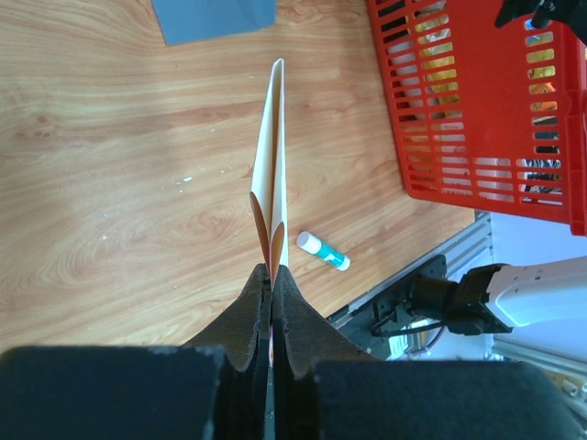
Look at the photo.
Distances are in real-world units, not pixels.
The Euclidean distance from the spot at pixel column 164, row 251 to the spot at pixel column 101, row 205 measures 68 mm.
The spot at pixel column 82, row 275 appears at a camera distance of 306 mm.
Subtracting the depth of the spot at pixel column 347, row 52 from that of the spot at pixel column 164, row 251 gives -151 mm.
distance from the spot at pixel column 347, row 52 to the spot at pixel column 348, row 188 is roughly 171 mm
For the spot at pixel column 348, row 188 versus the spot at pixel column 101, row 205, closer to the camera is the spot at pixel column 101, row 205.
